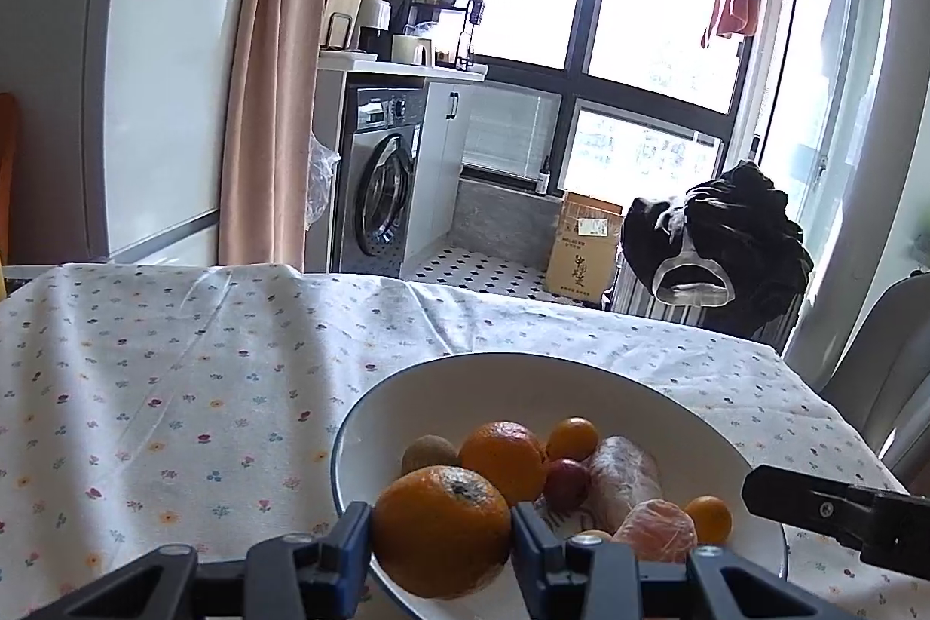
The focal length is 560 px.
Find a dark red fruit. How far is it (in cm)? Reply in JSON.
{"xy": [567, 483], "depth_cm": 25.0}
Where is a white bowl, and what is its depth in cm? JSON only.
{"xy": [375, 407], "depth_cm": 25.6}
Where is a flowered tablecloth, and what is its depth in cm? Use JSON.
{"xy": [111, 407], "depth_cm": 27.4}
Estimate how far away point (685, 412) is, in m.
0.291
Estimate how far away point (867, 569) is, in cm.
24.5
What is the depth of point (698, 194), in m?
1.103
